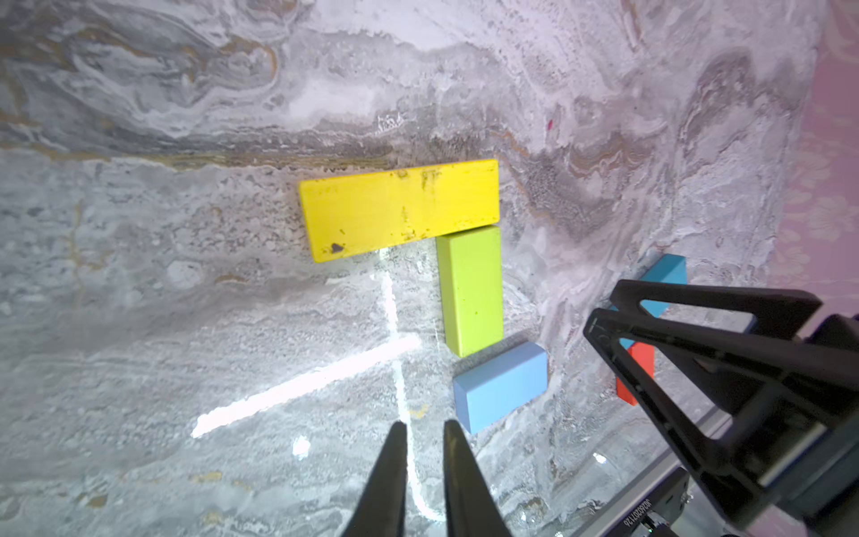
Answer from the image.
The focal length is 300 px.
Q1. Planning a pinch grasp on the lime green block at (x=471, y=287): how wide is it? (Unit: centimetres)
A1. Around 3.3 centimetres.

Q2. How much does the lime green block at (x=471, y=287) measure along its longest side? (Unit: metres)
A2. Around 0.061 metres.

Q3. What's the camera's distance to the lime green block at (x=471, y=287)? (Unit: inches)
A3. Around 5.9 inches.

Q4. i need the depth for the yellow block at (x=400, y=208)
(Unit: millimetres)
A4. Around 125 millimetres.

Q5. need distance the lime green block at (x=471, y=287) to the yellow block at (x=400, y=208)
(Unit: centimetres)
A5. Around 5.3 centimetres.

